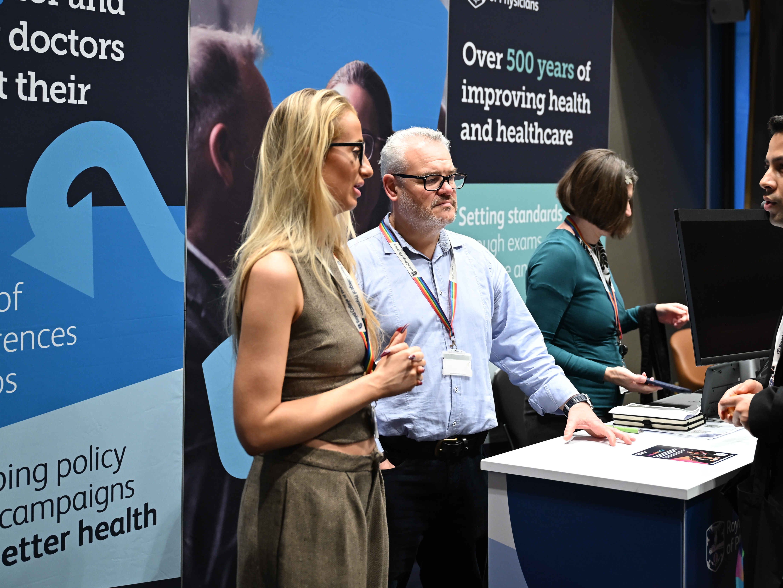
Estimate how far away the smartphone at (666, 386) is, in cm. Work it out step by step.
Opposite edges: (646, 379), (690, 392)
Real size across the line of sight ~ 12.3 cm
Apparent size = sqrt((690 - 646)**2 + (392 - 379)**2) = 46 px
Focal length ~ 1280 px
Depth = focal length * real size / apparent size = 1280 * 12.3 / 46 = 342.3 cm
